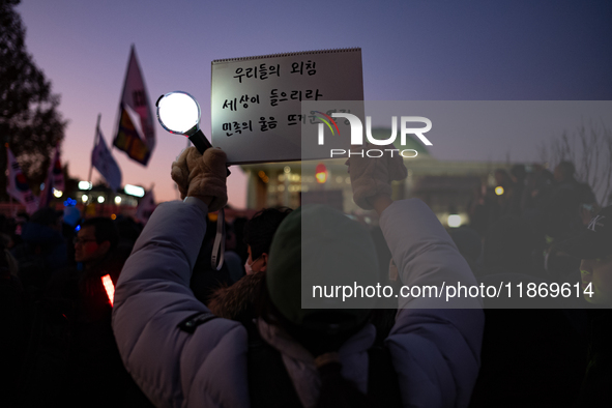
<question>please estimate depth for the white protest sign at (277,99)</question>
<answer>Approx. 105.2 centimetres.</answer>
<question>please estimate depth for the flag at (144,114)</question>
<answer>Approx. 433.7 centimetres.</answer>
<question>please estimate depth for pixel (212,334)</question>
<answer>Approx. 68.0 centimetres.</answer>
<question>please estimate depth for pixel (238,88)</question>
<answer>Approx. 106.0 centimetres.</answer>
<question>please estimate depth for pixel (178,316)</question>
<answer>Approx. 71.1 centimetres.</answer>
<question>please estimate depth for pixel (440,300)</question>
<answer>Approx. 78.1 centimetres.</answer>
